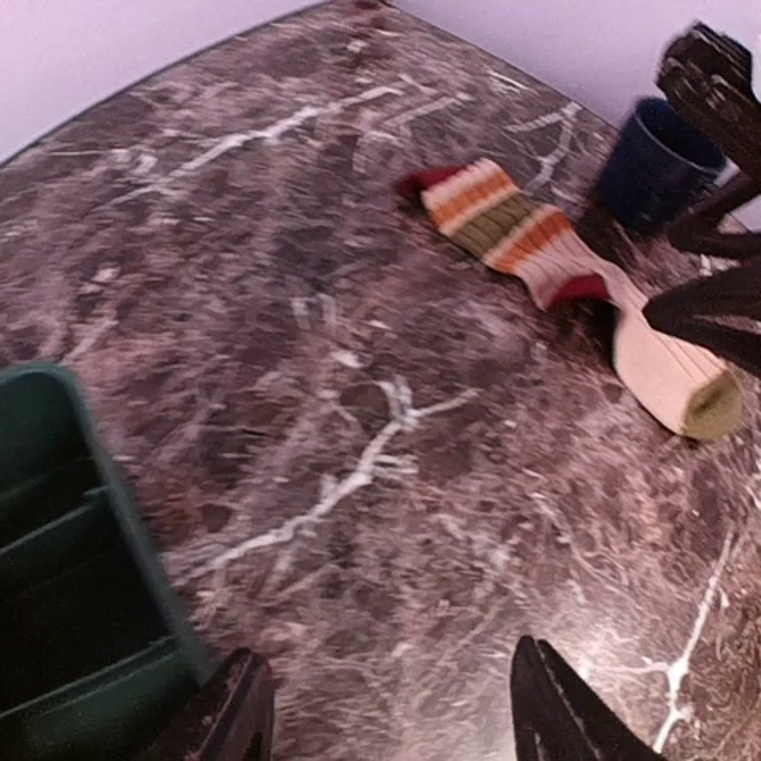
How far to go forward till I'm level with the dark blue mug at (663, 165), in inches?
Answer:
12.2
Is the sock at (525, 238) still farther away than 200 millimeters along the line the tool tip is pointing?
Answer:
yes
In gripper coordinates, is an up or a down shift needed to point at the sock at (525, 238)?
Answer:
up
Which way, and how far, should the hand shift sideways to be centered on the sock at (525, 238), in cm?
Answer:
right by 9.8
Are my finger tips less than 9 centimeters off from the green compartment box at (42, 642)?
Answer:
no
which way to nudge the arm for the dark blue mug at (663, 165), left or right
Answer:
right
